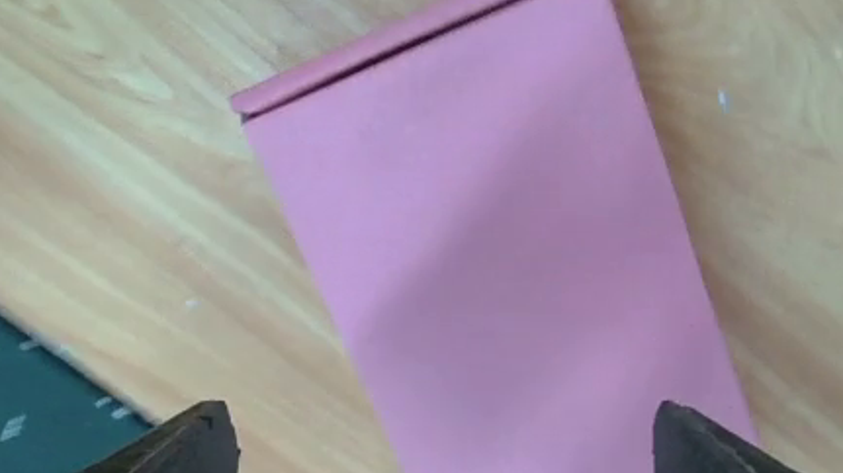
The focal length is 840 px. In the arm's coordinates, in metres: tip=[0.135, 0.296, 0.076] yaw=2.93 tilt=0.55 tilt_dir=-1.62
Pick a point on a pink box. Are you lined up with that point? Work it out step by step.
Pink box: pixel (454, 145)
Spot straight below the gripper: (437, 344)
Gap right in the image ≈ 0.005 m
Gap up in the image ≈ 0.044 m
Image right, in the arm's axes = (cos(yaw), sin(yaw)) = (cos(2.93), sin(2.93)) = (-0.978, 0.210)
Image up, in the arm's axes = (-sin(yaw), cos(yaw)) = (-0.210, -0.978)
Move = gap right × image right + gap up × image up = 0.005 × (-0.978, 0.210) + 0.044 × (-0.210, -0.978) = (-0.014, -0.042) m
Goal = tip + move = (0.135, 0.296) + (-0.014, -0.042) = (0.121, 0.254) m
Distance to move = √((-0.014)² + (-0.042)²) = 0.044 m
Lined up (within 0.02 m)? 0.044 ≥ 0.02, so no
